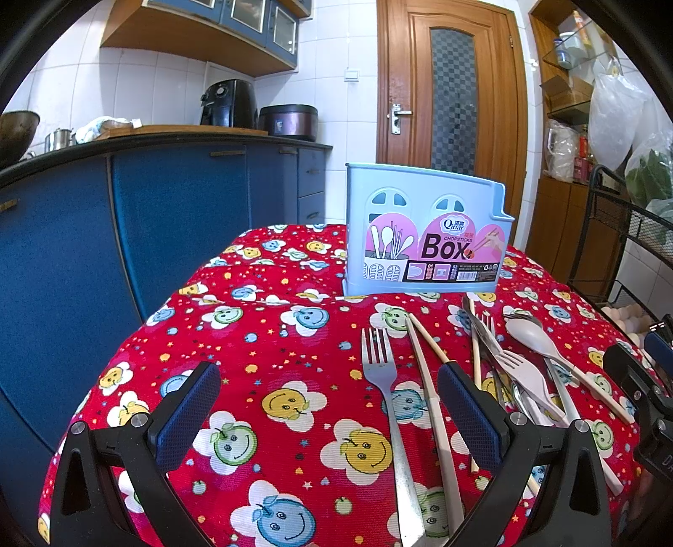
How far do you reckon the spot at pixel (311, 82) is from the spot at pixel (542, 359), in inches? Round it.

65

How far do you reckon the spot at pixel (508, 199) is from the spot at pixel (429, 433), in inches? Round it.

59

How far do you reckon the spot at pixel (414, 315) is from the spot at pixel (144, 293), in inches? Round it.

21

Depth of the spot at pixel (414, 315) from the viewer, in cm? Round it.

22

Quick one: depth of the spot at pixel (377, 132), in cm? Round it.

121

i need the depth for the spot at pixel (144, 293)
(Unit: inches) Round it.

18

